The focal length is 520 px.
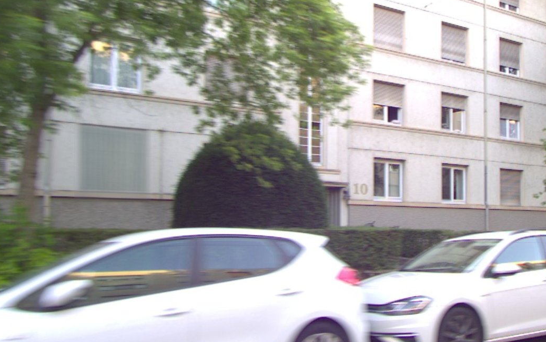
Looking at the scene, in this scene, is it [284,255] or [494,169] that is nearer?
[284,255]

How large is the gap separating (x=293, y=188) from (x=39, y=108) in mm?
5592

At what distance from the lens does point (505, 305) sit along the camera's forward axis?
18.0 feet

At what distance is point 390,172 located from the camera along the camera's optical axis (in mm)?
21712

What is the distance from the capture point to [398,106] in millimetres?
21545

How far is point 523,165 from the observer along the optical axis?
24.0m

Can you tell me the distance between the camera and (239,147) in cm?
1020

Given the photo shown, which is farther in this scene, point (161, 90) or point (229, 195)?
point (161, 90)

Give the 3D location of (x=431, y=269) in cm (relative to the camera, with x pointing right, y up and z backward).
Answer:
(183, -109, -577)

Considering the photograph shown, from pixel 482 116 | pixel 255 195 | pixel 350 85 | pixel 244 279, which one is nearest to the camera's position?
pixel 244 279

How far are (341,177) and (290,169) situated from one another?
808cm

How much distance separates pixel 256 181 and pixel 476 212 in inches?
565

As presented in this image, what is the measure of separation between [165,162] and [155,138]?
2.57 ft

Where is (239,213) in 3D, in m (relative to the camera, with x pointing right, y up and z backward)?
(-0.74, -0.92, -11.78)

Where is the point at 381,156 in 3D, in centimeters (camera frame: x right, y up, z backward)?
(444, 58, -2084)

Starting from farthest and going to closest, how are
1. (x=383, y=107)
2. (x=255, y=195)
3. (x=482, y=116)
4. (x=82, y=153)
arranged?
1. (x=482, y=116)
2. (x=383, y=107)
3. (x=82, y=153)
4. (x=255, y=195)

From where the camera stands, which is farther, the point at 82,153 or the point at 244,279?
the point at 82,153

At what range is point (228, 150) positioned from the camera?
34.2ft

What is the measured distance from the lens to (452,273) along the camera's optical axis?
547 cm

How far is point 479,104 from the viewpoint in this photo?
2308 cm

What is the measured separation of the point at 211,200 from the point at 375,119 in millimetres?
10913

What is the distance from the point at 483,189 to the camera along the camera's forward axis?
22771mm

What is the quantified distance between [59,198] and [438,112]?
15.0m
